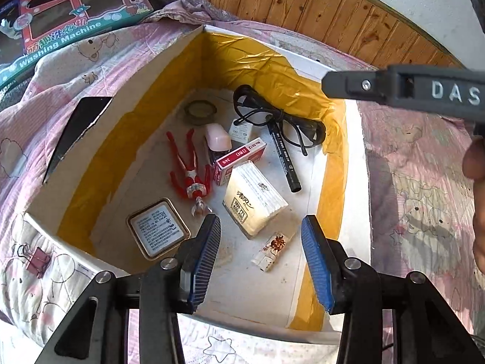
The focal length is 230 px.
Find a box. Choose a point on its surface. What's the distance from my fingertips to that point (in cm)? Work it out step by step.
Where the fingertips would meet: pixel (259, 220), depth ≈ 13.1 cm
Box: pixel (251, 151), depth ≈ 26.5 cm
Forward = object depth - fingertip depth = 26.5 - 13.1 = 13.4 cm
Right of the fingertips ≈ -1.0 cm
Down from the fingertips ≈ -4.6 cm
Distance = √(forward² + right² + down²) = √(13.4² + (-1.0)² + (-4.6)²) = 14.2 cm
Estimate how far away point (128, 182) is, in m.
0.23
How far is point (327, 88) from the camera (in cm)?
14.0
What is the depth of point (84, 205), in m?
0.15
